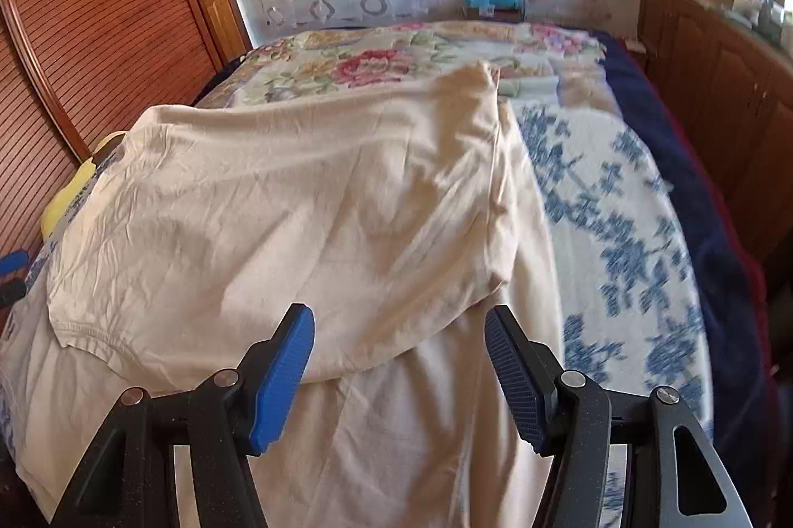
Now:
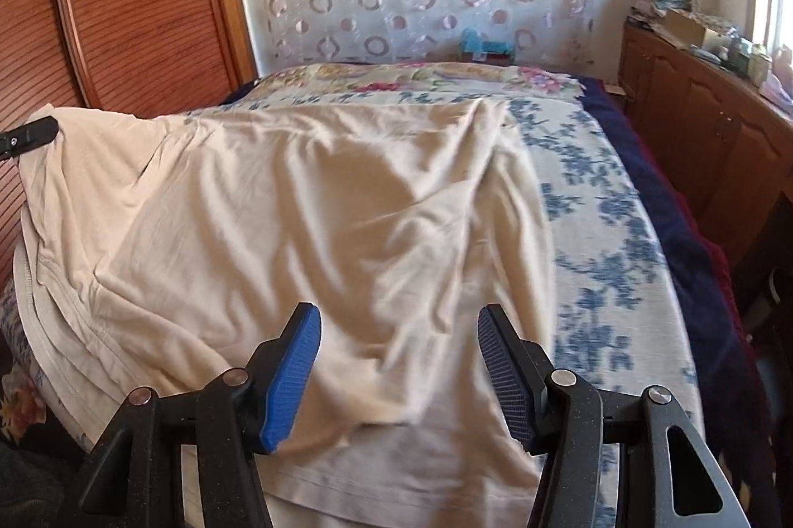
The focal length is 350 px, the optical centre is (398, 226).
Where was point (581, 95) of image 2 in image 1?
[602, 58]
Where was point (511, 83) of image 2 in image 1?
[523, 44]
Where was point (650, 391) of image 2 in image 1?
on the gripper
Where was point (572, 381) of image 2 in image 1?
on the gripper
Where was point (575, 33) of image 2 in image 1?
out of view
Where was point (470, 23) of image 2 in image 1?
out of view
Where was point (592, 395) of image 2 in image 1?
on the gripper
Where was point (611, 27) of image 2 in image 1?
out of view
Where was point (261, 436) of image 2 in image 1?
on the gripper
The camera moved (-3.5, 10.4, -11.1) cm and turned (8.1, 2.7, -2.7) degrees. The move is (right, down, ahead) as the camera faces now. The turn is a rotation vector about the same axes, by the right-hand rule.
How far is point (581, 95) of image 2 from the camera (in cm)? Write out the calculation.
Match in image 1: (602, 58)
Lens distortion: too large to triangulate
Depth ≈ 111.5 cm
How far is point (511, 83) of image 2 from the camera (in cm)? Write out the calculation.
Match in image 1: (523, 44)
Lens distortion: too large to triangulate
Depth ≈ 119.8 cm
